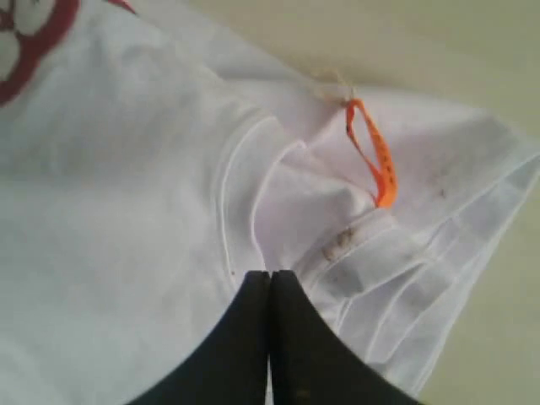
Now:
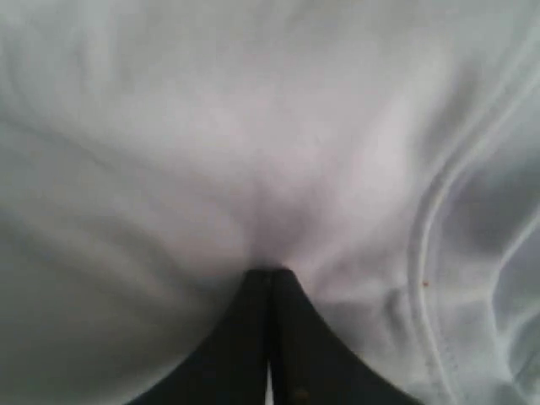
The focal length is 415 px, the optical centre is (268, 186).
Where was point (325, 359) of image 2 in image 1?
on the gripper
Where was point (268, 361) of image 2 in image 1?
on the gripper
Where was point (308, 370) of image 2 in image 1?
on the gripper
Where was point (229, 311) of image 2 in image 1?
on the gripper
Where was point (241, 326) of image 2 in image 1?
on the gripper
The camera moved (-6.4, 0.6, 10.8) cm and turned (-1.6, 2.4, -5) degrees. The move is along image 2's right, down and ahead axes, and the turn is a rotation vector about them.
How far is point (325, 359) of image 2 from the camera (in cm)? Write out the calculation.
In image 1: it moves with the camera, so can't triangulate
Depth by eye ≈ 7.4 cm
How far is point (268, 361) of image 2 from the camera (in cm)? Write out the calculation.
In image 1: it moves with the camera, so can't triangulate
Depth by eye ≈ 10.3 cm
